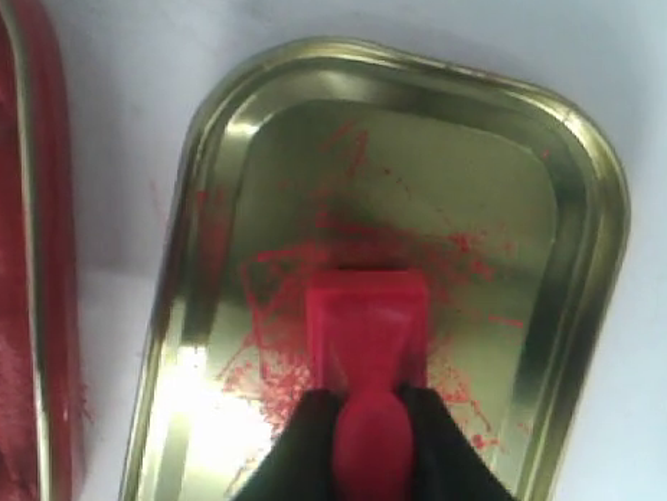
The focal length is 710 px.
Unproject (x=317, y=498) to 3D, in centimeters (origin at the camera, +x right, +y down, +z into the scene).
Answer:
(-0.2, 2.9, 8.5)

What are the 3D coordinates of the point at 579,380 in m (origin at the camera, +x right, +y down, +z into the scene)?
(0.051, 0.027, 0.145)

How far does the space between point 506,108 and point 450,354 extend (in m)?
0.052

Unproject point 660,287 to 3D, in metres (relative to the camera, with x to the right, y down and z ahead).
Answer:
(0.069, 0.008, 0.148)

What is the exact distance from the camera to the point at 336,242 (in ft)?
0.468

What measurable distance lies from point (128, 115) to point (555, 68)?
83mm

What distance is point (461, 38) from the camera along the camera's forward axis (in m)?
0.136

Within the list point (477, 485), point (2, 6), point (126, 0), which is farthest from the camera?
point (126, 0)

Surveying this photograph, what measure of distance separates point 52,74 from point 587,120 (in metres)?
0.098

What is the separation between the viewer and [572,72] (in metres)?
0.138

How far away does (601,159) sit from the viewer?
137mm

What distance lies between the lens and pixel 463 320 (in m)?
0.147

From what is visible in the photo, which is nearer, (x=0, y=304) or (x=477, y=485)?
(x=477, y=485)

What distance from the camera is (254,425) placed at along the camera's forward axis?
0.150m

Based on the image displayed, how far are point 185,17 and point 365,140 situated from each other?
0.133 feet

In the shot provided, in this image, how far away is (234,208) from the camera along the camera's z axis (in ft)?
0.460

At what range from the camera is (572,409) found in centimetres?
14.6

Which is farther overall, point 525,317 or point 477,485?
point 525,317

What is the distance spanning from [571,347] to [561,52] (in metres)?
0.060

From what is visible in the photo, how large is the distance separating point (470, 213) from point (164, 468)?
82mm

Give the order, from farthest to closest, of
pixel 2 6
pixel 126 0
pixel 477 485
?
1. pixel 126 0
2. pixel 2 6
3. pixel 477 485

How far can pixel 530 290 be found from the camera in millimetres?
146
